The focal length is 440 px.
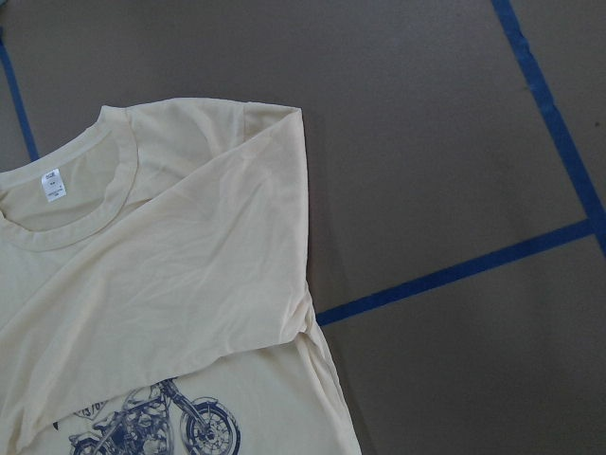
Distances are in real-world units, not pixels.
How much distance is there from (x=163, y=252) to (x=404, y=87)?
0.227 meters

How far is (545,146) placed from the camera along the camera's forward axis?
27.8 cm

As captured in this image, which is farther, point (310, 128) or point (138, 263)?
point (138, 263)

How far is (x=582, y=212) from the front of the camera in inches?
10.68

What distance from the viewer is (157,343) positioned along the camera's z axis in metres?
0.359

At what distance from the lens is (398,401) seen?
304 mm

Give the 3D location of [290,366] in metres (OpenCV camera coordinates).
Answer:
(-0.011, 0.105, 0.328)

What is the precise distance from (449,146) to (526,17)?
0.308ft

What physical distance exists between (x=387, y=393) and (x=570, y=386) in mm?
114

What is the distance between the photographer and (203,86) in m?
0.352

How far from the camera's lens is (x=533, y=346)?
0.915 ft

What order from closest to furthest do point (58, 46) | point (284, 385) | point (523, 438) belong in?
point (523, 438) < point (284, 385) < point (58, 46)

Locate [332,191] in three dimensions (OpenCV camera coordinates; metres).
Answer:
(0.021, -0.025, 0.320)

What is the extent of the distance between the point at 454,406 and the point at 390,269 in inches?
3.91

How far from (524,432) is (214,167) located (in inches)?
11.18

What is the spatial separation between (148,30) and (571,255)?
1.188 ft

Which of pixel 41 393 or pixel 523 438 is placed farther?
pixel 41 393

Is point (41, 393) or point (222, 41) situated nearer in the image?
point (222, 41)

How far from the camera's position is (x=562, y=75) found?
10.82 inches

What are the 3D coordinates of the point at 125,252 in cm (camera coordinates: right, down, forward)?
(-15.1, 2.2, 36.9)

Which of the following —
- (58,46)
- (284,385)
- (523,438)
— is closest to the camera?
(523,438)

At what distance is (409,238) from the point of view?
0.303m

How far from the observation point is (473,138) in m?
0.291
